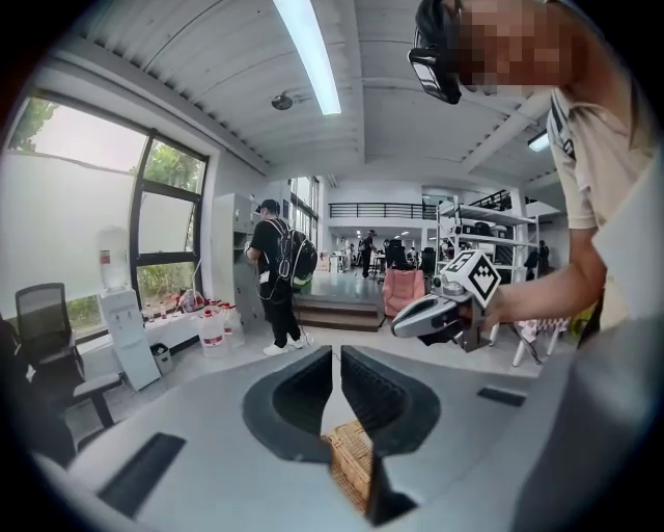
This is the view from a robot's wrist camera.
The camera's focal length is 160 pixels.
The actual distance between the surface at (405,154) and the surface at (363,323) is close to 2.98 m.
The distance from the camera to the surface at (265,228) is 1.30 m.
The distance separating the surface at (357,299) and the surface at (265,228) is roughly 2.23 m.
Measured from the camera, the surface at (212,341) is 1.30 m away.
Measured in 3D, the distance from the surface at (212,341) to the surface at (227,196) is 1.73 m.
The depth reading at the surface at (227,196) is 1.70 m.
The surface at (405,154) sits 2.32 m from the camera.
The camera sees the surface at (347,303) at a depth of 2.79 m.
